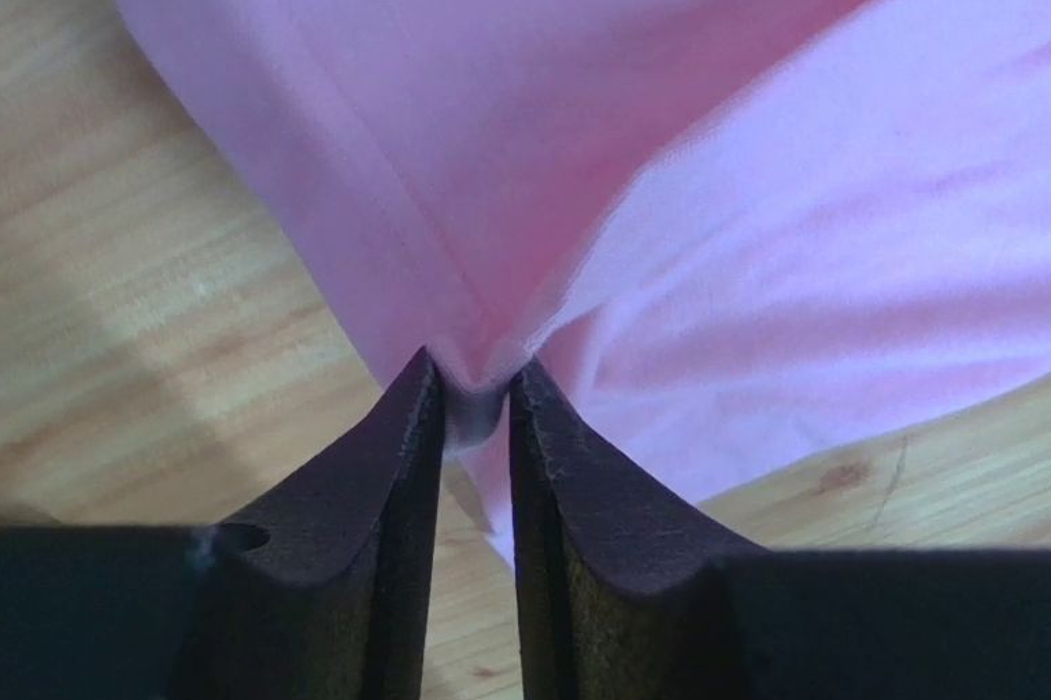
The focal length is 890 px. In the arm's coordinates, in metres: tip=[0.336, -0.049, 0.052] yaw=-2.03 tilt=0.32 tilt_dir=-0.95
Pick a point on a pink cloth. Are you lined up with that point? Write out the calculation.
Pink cloth: pixel (762, 82)
Where the gripper would land: (448, 250)
Error right in the image: about 0.061 m
Error up in the image: about 0.033 m
Image right, in the arm's axes = (cos(yaw), sin(yaw)) = (cos(-2.03), sin(-2.03)) = (-0.443, -0.896)
Image up, in the arm's axes = (-sin(yaw), cos(yaw)) = (0.896, -0.443)
Move = error right * image right + error up * image up = 0.061 * (-0.443, -0.896) + 0.033 * (0.896, -0.443) = (0.003, -0.069) m
New position = tip + move = (0.336, -0.049) + (0.003, -0.069) = (0.339, -0.118) m
Distance to move = sqrt(0.003^2 + (-0.069)^2) = 0.069 m
Lined up (within 0.02 m)? 0.069 >= 0.02, so no
